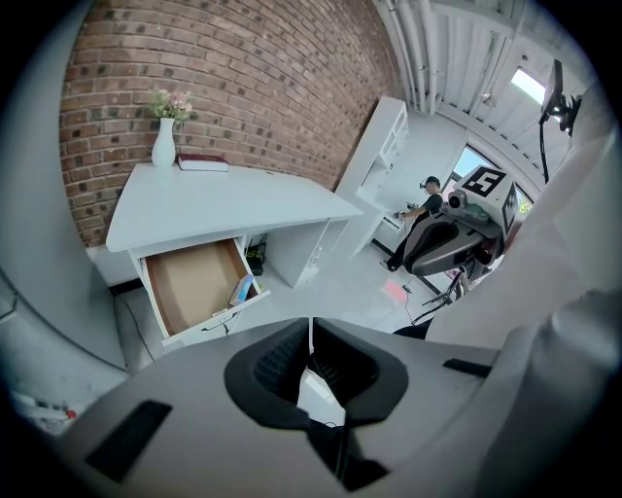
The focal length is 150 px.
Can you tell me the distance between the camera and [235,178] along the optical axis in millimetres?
659

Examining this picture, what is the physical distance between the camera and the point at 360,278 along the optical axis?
1.881 meters

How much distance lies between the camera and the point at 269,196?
64.1 cm

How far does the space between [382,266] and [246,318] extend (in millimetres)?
2276

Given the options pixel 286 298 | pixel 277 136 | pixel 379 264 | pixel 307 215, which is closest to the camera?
pixel 307 215

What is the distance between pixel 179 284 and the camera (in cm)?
40.0

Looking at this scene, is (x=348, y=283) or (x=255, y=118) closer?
(x=255, y=118)

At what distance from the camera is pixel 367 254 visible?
8.448 feet

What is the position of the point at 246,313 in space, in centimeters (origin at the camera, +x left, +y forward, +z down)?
(47.1, 96.7, 46.8)

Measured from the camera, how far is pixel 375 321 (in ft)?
4.604

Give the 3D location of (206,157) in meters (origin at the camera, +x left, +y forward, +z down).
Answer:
(0.559, 0.612, -0.492)

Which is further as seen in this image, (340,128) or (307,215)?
(340,128)

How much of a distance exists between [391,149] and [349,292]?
2.034 meters

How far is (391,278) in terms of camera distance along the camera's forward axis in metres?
2.249

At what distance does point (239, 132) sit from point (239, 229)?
750 millimetres

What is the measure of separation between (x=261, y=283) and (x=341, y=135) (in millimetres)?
1753

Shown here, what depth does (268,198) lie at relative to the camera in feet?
2.046

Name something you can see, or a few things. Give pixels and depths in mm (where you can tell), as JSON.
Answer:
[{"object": "drawer", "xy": [199, 288], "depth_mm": 441}, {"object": "book", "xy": [203, 161], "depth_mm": 557}, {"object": "vase", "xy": [162, 141]}]
